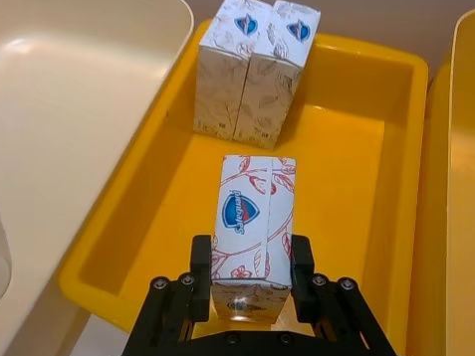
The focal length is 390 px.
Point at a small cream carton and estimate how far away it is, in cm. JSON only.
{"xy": [251, 224], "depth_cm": 16.2}
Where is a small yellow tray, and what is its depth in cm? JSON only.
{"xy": [359, 183], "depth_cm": 31.4}
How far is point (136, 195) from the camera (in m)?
0.257
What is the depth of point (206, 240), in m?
0.162
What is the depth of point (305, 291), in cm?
14.7
